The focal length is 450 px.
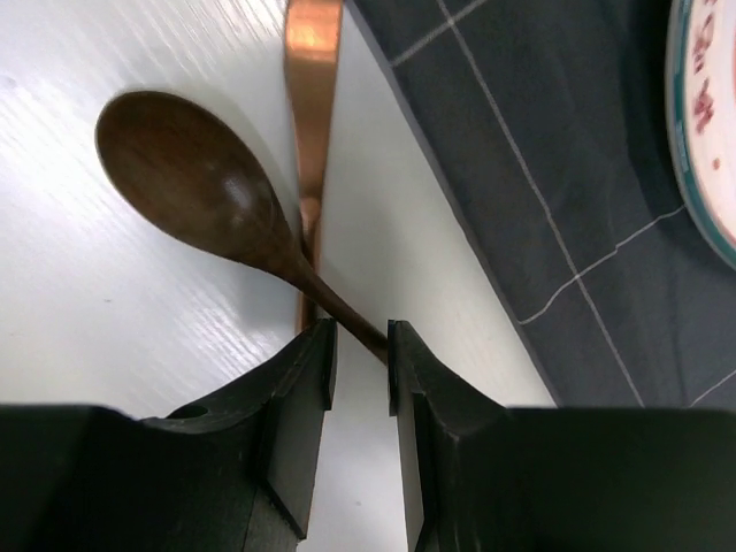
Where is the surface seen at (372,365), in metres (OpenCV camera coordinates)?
(-0.002, 0.034, 0.165)

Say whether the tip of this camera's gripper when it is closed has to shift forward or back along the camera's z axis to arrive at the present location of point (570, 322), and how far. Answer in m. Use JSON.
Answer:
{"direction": "forward", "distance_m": 0.021}

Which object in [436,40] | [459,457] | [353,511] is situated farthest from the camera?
[353,511]

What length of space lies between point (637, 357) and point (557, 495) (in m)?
0.184

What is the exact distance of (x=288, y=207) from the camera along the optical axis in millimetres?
137

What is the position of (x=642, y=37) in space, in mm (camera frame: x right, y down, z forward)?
(80, -71, 135)

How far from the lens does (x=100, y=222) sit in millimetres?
128

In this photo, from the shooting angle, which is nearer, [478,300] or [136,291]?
[136,291]

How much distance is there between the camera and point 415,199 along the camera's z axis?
14.5cm

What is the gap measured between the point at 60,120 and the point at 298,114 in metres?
0.062

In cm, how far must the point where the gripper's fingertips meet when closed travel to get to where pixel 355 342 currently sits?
1.2

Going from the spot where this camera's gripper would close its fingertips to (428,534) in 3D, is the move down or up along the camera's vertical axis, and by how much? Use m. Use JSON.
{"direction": "down", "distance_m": 0.021}

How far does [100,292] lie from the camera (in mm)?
136

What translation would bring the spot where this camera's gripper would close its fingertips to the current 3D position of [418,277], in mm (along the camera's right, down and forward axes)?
(19, -17, 6)

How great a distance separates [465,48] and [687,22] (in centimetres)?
5.9

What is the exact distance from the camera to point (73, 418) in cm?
3.3

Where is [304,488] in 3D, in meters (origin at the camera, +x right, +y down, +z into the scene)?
(-0.017, 0.049, 0.103)

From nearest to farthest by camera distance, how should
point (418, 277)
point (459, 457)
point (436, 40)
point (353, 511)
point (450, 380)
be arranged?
1. point (459, 457)
2. point (450, 380)
3. point (436, 40)
4. point (418, 277)
5. point (353, 511)

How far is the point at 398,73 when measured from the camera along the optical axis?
0.408 ft

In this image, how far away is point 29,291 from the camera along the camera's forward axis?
132mm

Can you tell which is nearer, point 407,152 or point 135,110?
point 135,110

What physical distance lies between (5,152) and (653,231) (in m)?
0.205

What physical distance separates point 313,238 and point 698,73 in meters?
0.125

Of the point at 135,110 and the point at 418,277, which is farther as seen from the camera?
the point at 418,277

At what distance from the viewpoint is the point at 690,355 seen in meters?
0.193

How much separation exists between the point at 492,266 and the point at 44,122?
0.136 m

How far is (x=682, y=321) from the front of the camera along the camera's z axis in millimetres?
184
